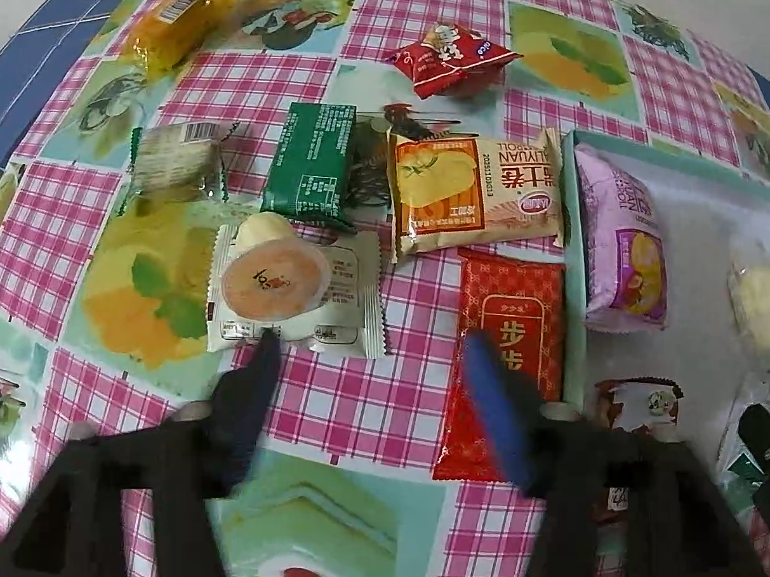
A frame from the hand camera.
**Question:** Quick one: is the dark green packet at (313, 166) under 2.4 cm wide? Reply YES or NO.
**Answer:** NO.

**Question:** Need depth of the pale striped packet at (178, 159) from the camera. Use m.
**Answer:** Around 0.205 m.

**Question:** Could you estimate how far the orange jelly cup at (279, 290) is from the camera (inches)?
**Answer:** Around 6.1 in.

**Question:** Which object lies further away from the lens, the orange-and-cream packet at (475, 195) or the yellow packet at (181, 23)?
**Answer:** The yellow packet.

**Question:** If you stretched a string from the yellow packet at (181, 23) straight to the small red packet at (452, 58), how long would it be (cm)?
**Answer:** Around 20.6 cm.

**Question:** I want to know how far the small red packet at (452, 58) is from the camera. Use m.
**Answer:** Around 0.214 m.

